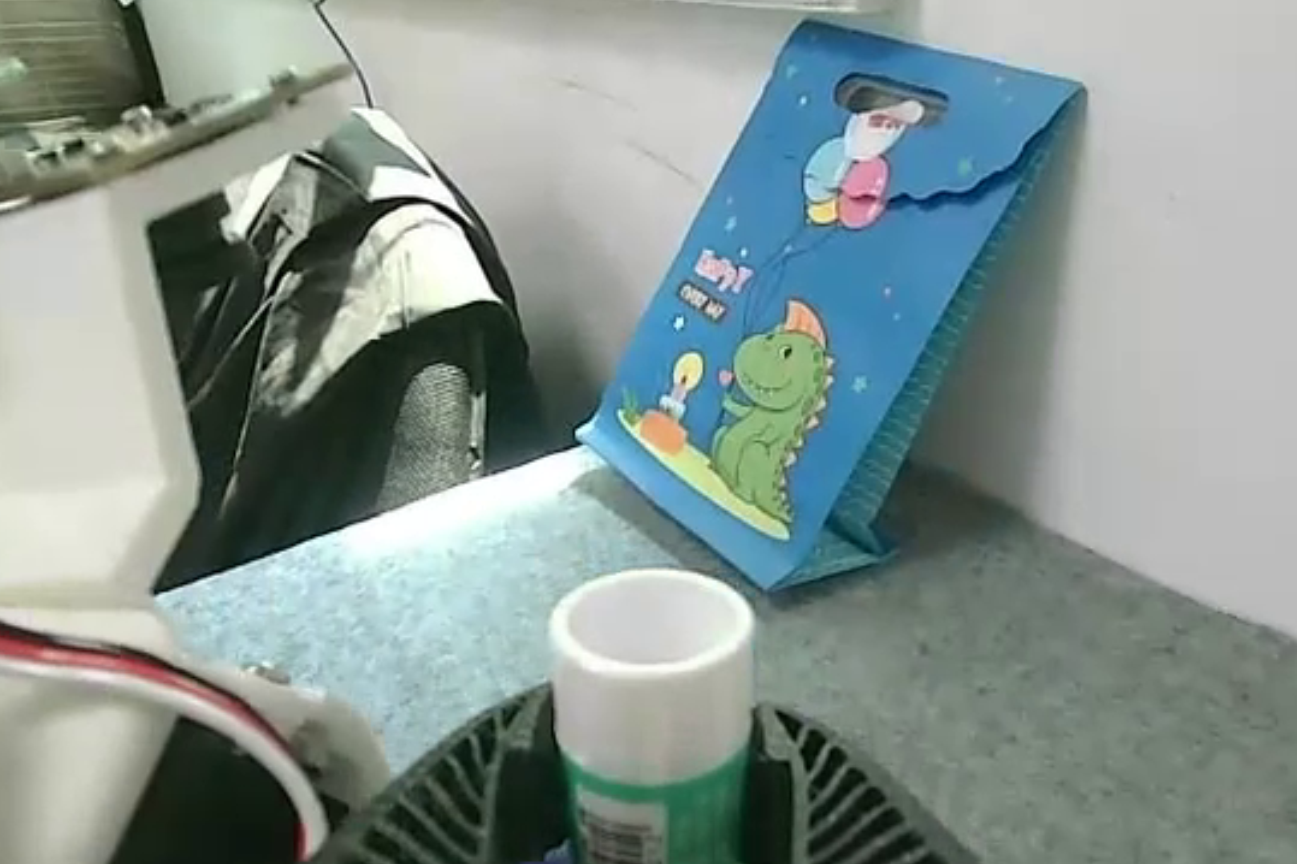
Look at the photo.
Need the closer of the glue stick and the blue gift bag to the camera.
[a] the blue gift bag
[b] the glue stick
b

